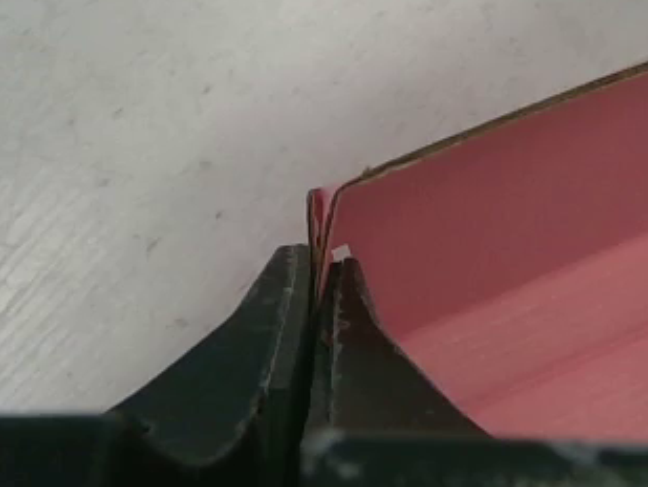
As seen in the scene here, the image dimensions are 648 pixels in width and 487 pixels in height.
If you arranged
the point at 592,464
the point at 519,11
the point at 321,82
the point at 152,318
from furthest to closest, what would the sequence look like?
the point at 519,11 > the point at 321,82 > the point at 152,318 > the point at 592,464

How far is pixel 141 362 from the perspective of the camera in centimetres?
19.9

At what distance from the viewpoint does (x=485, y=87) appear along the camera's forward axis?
0.236 meters

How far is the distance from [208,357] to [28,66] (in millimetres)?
134

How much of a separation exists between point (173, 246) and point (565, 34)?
0.441 feet

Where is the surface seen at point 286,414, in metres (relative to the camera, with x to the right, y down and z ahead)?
(-0.004, 0.016, 0.081)

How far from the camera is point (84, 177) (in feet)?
0.661

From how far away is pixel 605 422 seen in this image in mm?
218

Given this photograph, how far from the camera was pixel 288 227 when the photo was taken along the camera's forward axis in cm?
21.4

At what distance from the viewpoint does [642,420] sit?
8.56 inches

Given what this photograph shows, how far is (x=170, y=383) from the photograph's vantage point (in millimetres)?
89

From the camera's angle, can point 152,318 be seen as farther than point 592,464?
Yes

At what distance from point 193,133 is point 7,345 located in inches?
2.64

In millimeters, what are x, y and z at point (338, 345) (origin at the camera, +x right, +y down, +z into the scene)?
(2, 12, 100)

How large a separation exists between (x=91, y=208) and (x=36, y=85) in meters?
0.034

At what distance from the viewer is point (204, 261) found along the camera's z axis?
207 mm

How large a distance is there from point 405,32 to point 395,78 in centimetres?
1.5

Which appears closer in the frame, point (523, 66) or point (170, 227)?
point (170, 227)

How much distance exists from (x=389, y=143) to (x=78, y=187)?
8.2 centimetres

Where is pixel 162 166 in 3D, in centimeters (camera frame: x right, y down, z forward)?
(-4.0, -1.9, 20.7)

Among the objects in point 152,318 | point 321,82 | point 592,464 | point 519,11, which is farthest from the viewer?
point 519,11

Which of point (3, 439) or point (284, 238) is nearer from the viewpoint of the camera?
point (3, 439)

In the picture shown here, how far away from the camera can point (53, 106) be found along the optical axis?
202 mm
